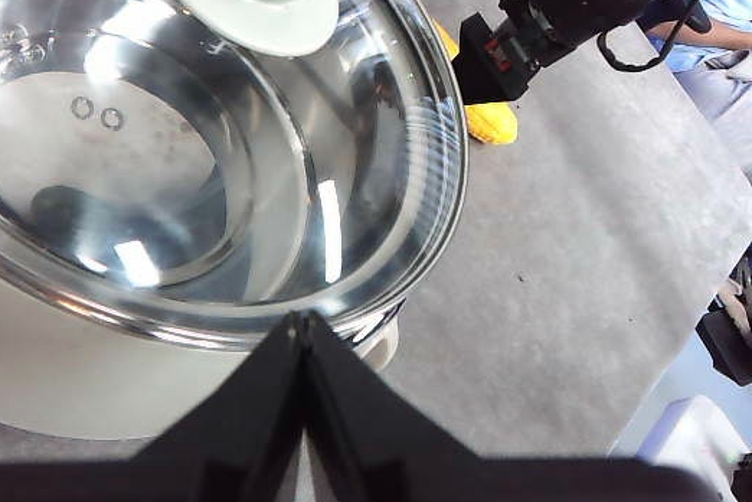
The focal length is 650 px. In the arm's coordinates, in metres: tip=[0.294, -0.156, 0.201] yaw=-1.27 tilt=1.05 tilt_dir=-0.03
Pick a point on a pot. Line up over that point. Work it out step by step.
Pot: at (2, 372)
Where the gripper would land: (74, 498)
Offset right in the picture ≈ -0.046 m
Offset up in the picture ≈ 0.017 m
Picture right, in the arm's axes = (cos(yaw), sin(yaw)) = (cos(-1.27), sin(-1.27)) = (0.296, -0.955)
Picture up, in the arm's axes = (-sin(yaw), cos(yaw)) = (0.955, 0.296)
Move = offset right × picture right + offset up × picture up = -0.046 × (0.296, -0.955) + 0.017 × (0.955, 0.296) = (0.003, 0.049) m
New position = tip + move = (0.294, -0.156) + (0.003, 0.049) = (0.297, -0.107) m
Distance to move = √(0.003² + 0.049²) = 0.049 m
Already lined up (within 0.02 m)? 0.049 ≥ 0.02, so no
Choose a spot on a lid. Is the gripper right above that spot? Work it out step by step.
Lid: at (120, 116)
Where the gripper would land: (74, 498)
Offset right in the picture ≈ -0.023 m, ignoring height (the point only appears right of the landing spot because of the viewpoint)
Offset up in the picture ≈ 0.160 m
Picture right, in the arm's axes = (cos(yaw), sin(yaw)) = (cos(-1.27), sin(-1.27)) = (0.296, -0.955)
Picture up, in the arm's axes = (-sin(yaw), cos(yaw)) = (0.955, 0.296)
Move = offset right × picture right + offset up × picture up = -0.023 × (0.296, -0.955) + 0.160 × (0.955, 0.296) = (0.146, 0.069) m
New position = tip + move = (0.294, -0.156) + (0.146, 0.069) = (0.440, -0.087) m
Distance to move = √(0.146² + 0.069²) = 0.161 m
Lined up (within 0.02 m)? 0.161 ≥ 0.02, so no
